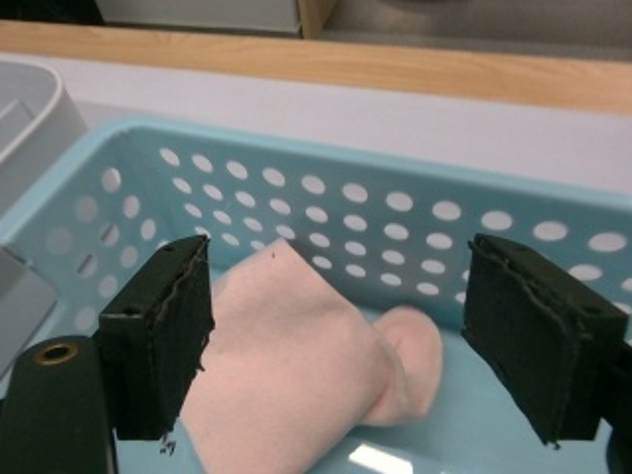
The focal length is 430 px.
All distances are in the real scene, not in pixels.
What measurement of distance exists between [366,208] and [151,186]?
9.2cm

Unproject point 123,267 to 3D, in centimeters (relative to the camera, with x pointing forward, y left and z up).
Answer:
(17.7, 8.1, -1.3)

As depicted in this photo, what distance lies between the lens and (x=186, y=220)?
0.196m

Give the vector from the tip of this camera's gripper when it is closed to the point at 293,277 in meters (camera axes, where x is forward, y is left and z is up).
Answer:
(0.051, 0.014, -0.007)

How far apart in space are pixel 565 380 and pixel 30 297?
154mm

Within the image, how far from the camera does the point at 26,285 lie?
0.139m

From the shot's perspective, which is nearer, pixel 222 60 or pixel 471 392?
pixel 471 392

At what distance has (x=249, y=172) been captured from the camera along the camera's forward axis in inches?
6.14

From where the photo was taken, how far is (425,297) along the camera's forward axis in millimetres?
175

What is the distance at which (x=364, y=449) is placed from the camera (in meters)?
0.159

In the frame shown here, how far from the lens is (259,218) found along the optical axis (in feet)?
0.573

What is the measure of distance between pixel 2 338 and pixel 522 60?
35.7 cm

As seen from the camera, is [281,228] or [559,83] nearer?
[281,228]

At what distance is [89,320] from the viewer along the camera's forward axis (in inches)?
6.50

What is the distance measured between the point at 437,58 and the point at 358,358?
0.272 meters

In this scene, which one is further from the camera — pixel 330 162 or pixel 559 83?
pixel 559 83

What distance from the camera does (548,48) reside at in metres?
1.277

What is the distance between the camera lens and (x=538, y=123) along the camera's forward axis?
10.14 inches

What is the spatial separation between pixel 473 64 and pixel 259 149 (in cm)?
24.7

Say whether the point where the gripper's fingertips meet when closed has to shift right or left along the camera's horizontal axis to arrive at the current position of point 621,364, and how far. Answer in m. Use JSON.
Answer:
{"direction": "right", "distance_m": 0.043}

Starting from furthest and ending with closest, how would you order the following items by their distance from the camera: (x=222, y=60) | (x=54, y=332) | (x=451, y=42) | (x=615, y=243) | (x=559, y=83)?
(x=451, y=42)
(x=222, y=60)
(x=559, y=83)
(x=54, y=332)
(x=615, y=243)

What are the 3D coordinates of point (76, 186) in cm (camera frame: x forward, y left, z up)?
(14.8, 8.5, 1.8)

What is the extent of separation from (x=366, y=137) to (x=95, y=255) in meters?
0.169

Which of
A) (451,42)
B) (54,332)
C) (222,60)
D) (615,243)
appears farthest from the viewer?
(451,42)

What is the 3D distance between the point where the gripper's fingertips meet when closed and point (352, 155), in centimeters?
4.3

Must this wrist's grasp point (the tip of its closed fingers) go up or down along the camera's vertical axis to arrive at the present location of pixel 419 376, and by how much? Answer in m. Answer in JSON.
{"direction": "down", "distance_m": 0.041}

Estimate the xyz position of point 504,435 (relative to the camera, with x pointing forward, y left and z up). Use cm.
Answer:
(15.8, -6.9, -7.3)
